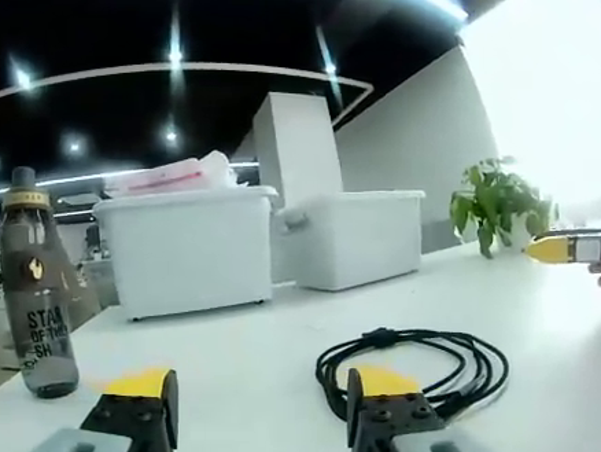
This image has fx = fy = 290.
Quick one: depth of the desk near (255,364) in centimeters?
30.1
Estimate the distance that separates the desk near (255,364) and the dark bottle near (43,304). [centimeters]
24.1
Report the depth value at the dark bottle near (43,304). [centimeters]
18.7
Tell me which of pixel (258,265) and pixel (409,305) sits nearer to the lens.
pixel (409,305)
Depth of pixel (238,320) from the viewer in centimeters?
52.3
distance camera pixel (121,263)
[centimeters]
53.1
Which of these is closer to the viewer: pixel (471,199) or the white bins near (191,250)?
white bins near (191,250)
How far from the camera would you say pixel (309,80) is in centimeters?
331.5
